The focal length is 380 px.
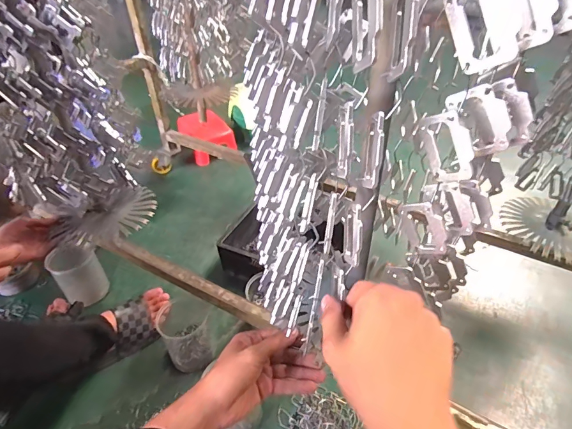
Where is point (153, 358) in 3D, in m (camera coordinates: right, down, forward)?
(-0.293, 0.320, 0.857)

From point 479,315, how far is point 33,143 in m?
1.001

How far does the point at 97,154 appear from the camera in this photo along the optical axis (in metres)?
0.687

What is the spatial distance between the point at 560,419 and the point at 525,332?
19.3 centimetres

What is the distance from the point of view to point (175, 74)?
3.319 ft

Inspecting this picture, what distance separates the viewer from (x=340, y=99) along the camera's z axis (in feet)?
1.513

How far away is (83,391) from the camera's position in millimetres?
820

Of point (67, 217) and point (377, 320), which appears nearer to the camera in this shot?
point (377, 320)

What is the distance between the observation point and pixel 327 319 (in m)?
0.328

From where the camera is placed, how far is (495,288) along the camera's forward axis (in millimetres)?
1016

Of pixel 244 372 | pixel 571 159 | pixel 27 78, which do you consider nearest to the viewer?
pixel 244 372

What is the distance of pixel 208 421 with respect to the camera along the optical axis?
1.341 feet

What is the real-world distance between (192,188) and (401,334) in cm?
122.3

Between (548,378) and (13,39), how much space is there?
3.698 feet

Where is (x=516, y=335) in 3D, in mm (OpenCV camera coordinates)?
(540, 283, 865)

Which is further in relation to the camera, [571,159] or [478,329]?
[478,329]

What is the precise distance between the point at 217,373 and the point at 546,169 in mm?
686

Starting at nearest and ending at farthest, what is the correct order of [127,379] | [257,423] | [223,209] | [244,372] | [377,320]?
[377,320] < [244,372] < [257,423] < [127,379] < [223,209]

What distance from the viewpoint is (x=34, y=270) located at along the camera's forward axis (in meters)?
1.040

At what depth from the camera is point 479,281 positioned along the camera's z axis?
1.035 metres

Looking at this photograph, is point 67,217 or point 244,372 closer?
point 244,372

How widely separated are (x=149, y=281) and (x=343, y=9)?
88.7 cm

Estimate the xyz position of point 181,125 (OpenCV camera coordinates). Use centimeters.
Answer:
(-41.1, -35.2, 152.1)
